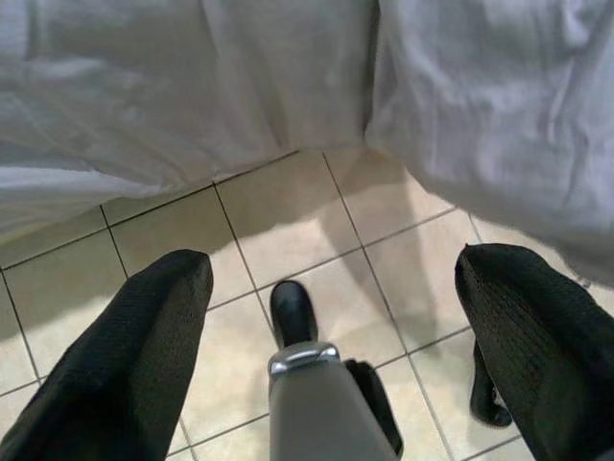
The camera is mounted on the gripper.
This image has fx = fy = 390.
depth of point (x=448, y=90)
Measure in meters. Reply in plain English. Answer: The z-distance from the camera to point (x=448, y=90) is 0.24 m.
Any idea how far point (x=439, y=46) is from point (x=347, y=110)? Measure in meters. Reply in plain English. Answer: As the crow flies, point (x=439, y=46) to point (x=347, y=110) is 0.15 m.
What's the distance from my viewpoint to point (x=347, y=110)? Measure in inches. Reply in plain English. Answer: Point (x=347, y=110) has a depth from the camera of 14 in.
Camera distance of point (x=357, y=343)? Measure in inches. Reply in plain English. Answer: Measured from the camera, point (x=357, y=343) is 26 in away.
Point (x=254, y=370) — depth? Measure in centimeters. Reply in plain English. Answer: Seen from the camera, point (x=254, y=370) lies at a depth of 64 cm.
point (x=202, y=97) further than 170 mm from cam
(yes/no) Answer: Yes
